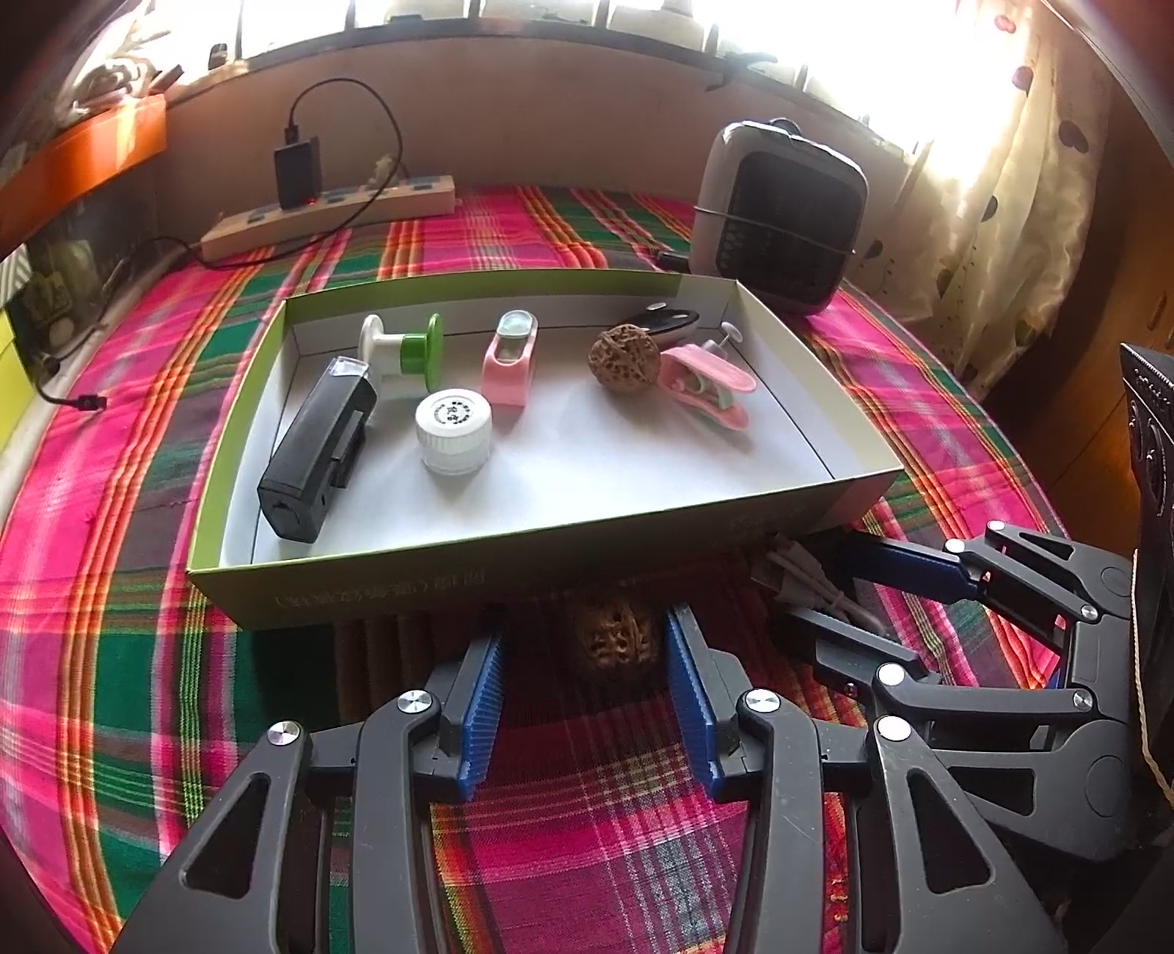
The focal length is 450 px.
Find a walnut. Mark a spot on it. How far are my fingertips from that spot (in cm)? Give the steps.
Where the fingertips would meet: pixel (584, 617), depth: about 13.1 cm
Walnut: pixel (621, 359), depth: about 17.9 cm
Forward = object depth - fingertip depth = 17.9 - 13.1 = 4.8 cm
Right of the fingertips: about 1.5 cm
Down from the fingertips: about -9.2 cm
Distance = sqrt(forward^2 + right^2 + down^2) = sqrt(4.8^2 + 1.5^2 + (-9.2)^2) = 10.5 cm
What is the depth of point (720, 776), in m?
0.065
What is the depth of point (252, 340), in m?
0.195
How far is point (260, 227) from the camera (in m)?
0.271
